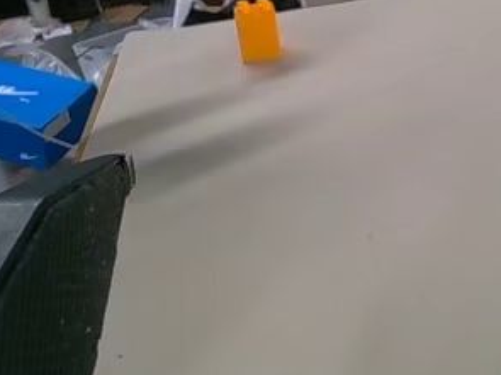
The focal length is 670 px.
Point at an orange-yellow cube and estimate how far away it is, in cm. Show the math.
Location: (258, 24)
Endpoints: (253, 4), (263, 62)
Span in pixels = √((263 - 253)² + (62 - 4)²) = 59 px
Actual span ≈ 4.7 cm
Depth = focal length · actual span / span in pixels = 670 · 4.7 / 59 = 53.4 cm
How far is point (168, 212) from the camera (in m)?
0.35
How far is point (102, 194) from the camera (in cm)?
8.9
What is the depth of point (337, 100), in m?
0.45
